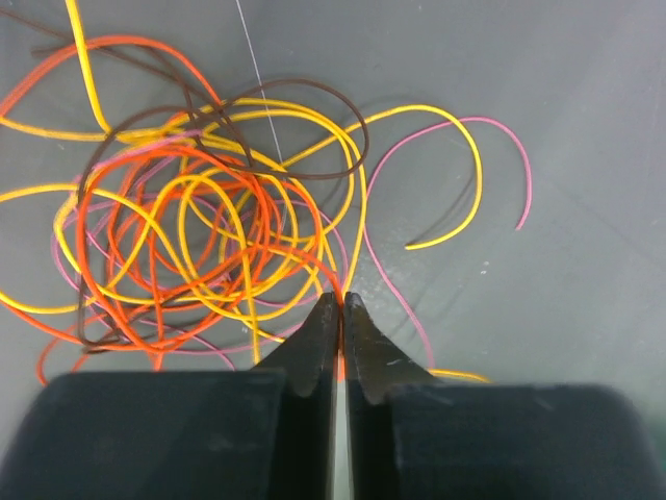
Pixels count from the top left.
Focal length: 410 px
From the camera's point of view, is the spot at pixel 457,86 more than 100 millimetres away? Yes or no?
Yes.

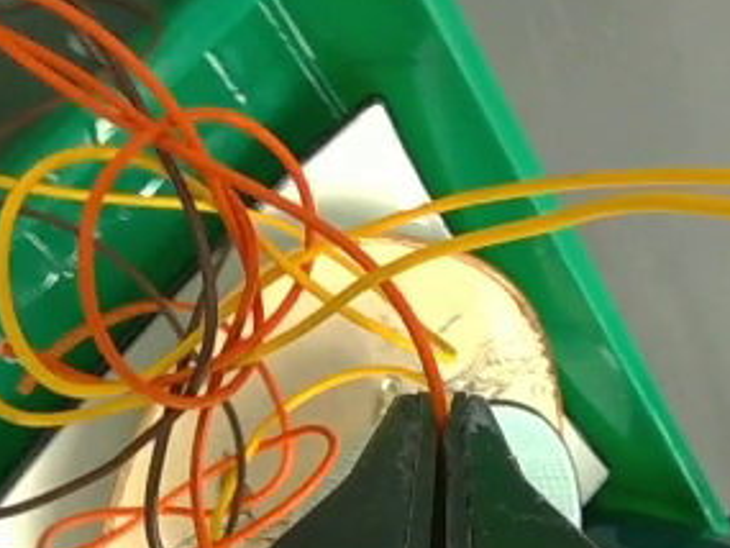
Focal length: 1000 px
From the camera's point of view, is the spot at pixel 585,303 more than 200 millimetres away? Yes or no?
Yes.

